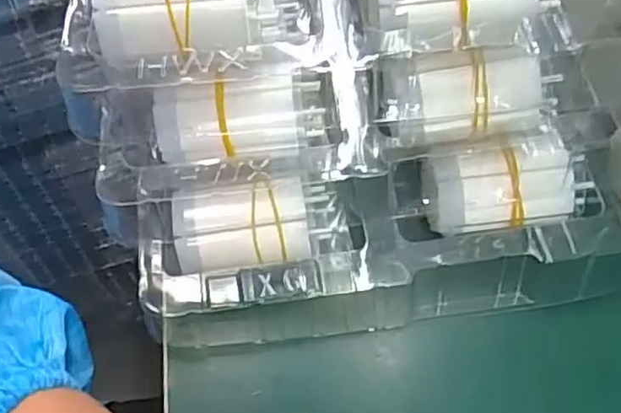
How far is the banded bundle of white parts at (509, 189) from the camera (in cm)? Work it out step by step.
Opposite edges: (422, 200), (574, 176)
Physical size: about 6.3 cm
Size in pixels = sqrt((574 - 422)^2 + (200 - 176)^2) = 154 px
Focal length: about 660 px
Depth = focal length * physical size / size in pixels = 660 * 6.3 / 154 = 27.0 cm
